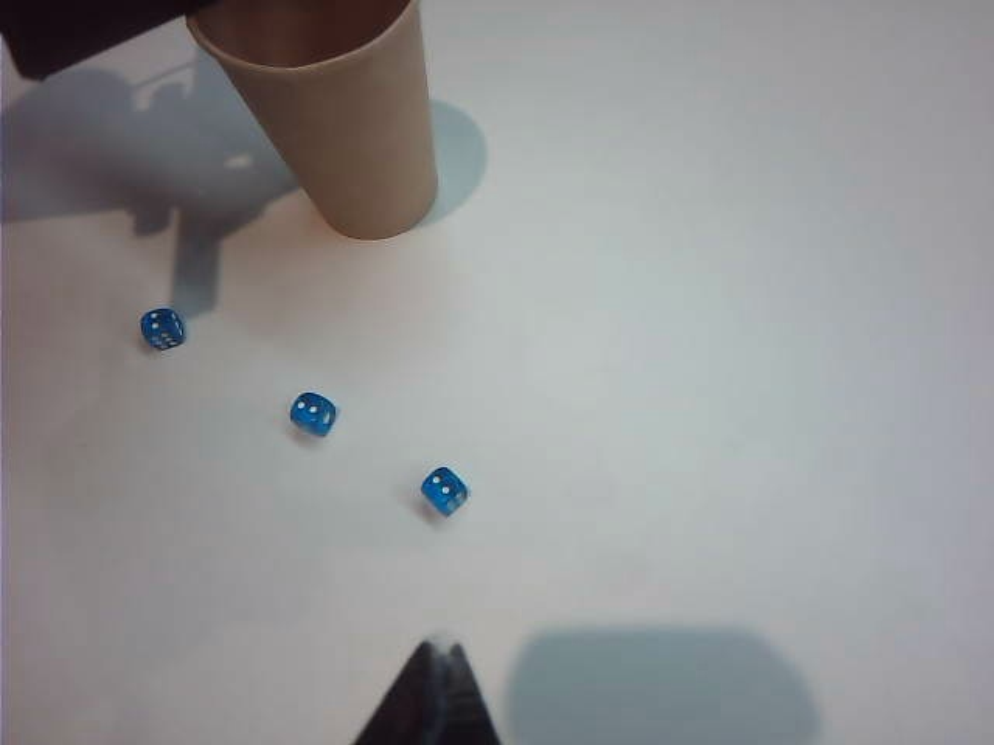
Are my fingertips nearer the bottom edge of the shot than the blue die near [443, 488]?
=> yes
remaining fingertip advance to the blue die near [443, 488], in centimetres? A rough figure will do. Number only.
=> 12
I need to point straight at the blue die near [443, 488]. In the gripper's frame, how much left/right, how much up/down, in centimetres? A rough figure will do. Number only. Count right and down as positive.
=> -1, 7
